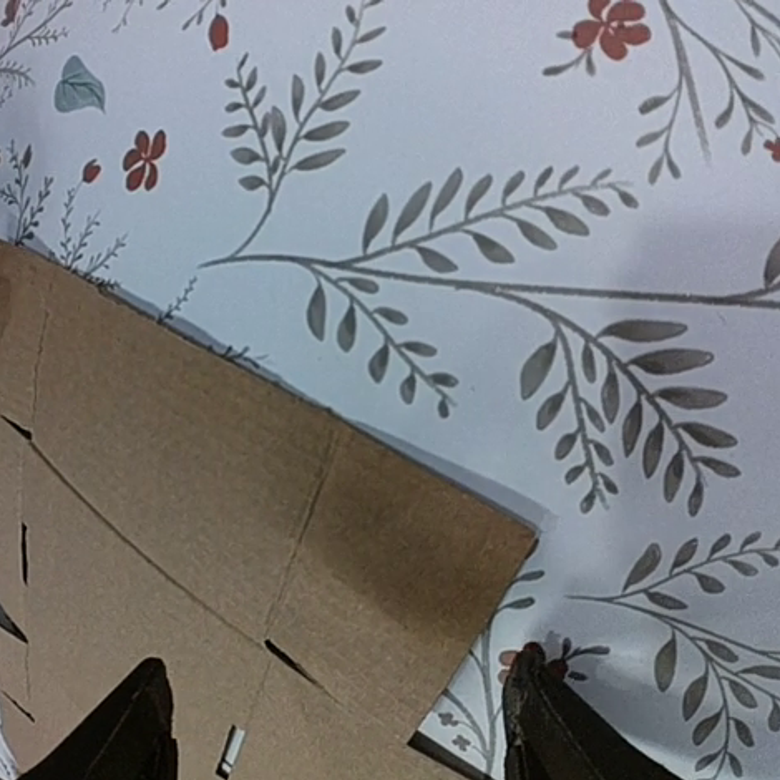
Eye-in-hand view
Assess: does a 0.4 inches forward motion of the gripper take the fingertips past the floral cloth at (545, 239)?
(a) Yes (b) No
(b)
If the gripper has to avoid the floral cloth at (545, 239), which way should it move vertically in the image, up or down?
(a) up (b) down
(b)
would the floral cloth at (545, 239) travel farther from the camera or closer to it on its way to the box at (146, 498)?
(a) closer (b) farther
(b)
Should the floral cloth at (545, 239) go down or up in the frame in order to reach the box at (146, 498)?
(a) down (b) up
(a)
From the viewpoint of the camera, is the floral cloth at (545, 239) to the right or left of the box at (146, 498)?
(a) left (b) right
(b)
